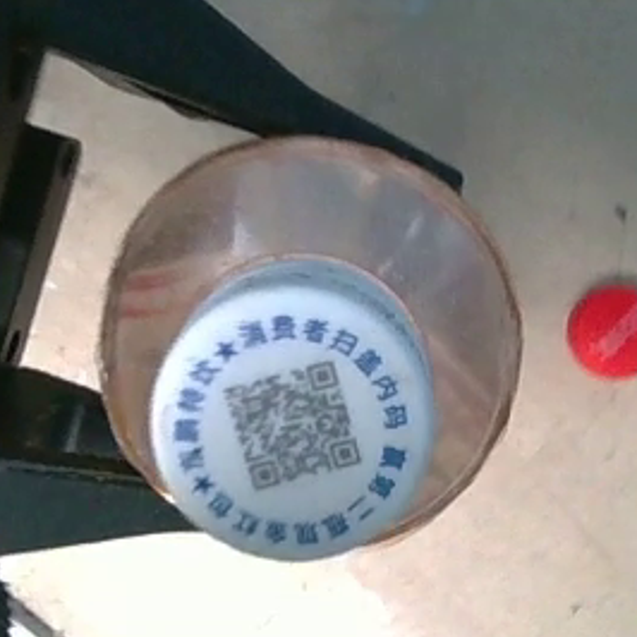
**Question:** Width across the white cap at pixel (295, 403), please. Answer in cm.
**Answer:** around 2.9 centimetres

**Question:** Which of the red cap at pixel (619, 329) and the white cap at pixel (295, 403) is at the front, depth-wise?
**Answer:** the white cap

